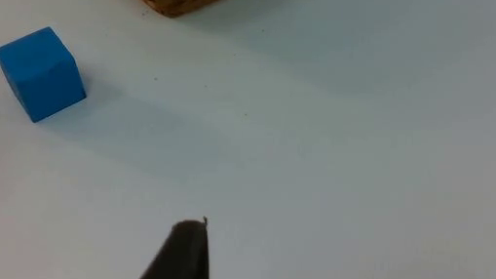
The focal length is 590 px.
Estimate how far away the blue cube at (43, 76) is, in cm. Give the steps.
True size ≈ 6.9 cm
Endpoints: (23, 36), (60, 110)
Size in pixels = √((60 - 23)² + (110 - 36)²) = 83 px
Depth = focal length × true size / size in pixels = 590 × 6.9 / 83 = 49.0 cm
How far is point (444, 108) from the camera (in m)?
0.501
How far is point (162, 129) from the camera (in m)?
0.494
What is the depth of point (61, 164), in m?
0.473
